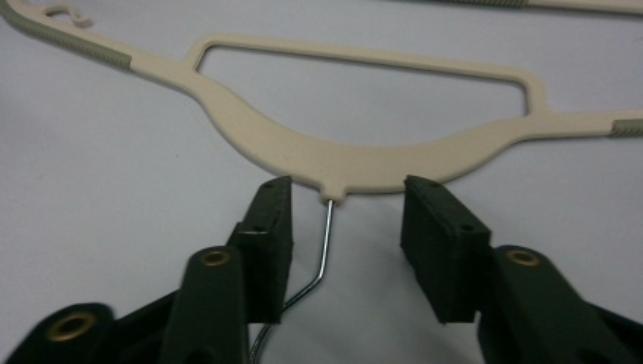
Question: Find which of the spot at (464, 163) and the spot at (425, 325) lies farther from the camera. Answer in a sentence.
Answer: In terms of distance to the camera, between the spot at (464, 163) and the spot at (425, 325) the larger belongs to the spot at (464, 163).

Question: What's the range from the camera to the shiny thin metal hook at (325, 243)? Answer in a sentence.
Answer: The shiny thin metal hook at (325, 243) is at a depth of 4.3 inches.

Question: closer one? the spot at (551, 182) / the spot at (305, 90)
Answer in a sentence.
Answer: Comparing the spot at (551, 182) and the spot at (305, 90), the smaller distance from the camera belongs to the spot at (551, 182).

